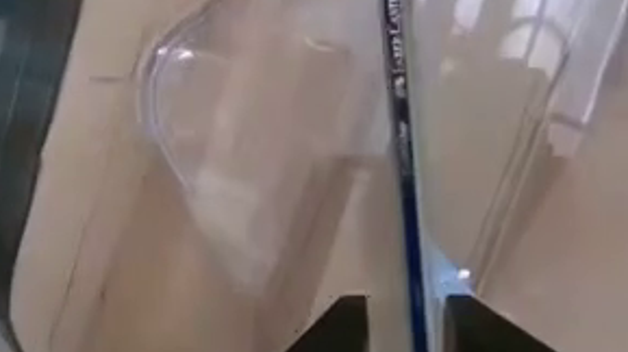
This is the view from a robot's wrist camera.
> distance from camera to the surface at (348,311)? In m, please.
About 0.096 m.
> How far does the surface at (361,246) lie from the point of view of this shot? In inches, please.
I'd say 8.0 in.
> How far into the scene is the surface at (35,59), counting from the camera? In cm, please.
The camera is 22.0 cm from the surface at (35,59).
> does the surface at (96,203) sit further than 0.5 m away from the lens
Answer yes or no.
No
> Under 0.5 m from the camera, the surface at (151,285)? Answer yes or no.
Yes
